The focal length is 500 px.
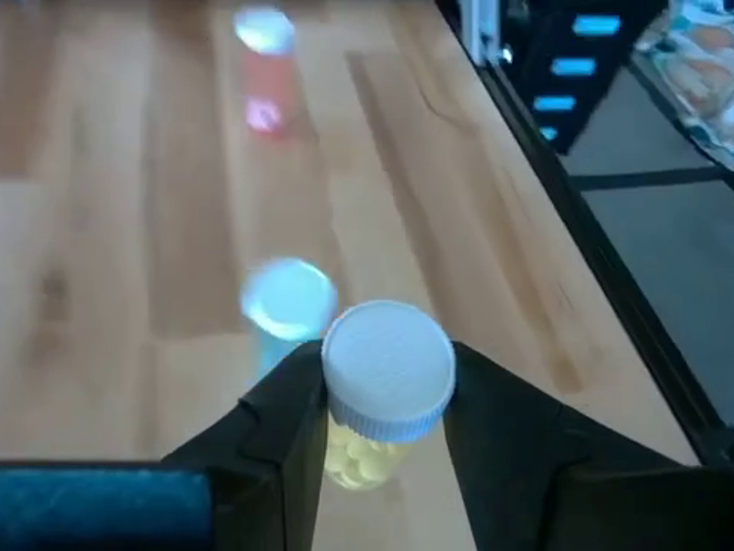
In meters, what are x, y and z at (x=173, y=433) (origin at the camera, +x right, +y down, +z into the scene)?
(-0.074, 0.061, 0.186)

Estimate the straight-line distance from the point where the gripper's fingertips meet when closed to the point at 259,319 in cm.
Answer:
6.1

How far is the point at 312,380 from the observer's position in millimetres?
83

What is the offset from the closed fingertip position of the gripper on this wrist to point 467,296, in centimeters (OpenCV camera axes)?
(4.3, -1.0, 13.5)

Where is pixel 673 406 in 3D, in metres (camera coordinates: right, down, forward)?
(0.139, 0.059, 0.227)

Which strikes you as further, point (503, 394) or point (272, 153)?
point (272, 153)

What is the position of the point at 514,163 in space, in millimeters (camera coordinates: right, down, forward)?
(91, -69, 310)

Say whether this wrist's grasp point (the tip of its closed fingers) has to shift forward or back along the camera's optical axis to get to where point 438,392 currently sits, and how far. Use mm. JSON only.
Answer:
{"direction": "back", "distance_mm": 18}

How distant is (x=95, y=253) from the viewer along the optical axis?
0.226 meters

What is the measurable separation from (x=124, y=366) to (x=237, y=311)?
0.051 meters

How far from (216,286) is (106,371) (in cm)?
5.8

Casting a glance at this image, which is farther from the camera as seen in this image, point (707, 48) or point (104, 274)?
point (707, 48)

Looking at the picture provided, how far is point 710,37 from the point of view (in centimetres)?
222.6

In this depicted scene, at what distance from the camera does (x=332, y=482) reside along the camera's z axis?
0.185 m

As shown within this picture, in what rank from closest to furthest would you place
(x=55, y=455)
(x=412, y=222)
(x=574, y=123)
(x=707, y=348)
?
(x=55, y=455), (x=412, y=222), (x=574, y=123), (x=707, y=348)

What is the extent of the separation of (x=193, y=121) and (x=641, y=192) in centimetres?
178.5

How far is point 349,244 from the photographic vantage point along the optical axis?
0.253 meters

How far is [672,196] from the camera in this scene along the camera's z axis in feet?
5.718

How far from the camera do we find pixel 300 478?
68mm

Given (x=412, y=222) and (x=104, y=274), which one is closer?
(x=104, y=274)

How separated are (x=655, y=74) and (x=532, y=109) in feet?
6.990

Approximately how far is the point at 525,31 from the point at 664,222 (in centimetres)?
144.1

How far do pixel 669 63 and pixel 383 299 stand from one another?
2591mm

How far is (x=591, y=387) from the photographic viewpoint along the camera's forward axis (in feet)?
0.741

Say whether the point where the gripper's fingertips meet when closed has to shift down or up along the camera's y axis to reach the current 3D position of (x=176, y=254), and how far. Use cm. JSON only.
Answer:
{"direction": "up", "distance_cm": 3.0}

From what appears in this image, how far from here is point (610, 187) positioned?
1714 mm

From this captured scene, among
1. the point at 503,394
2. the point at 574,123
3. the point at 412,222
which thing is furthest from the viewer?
the point at 574,123
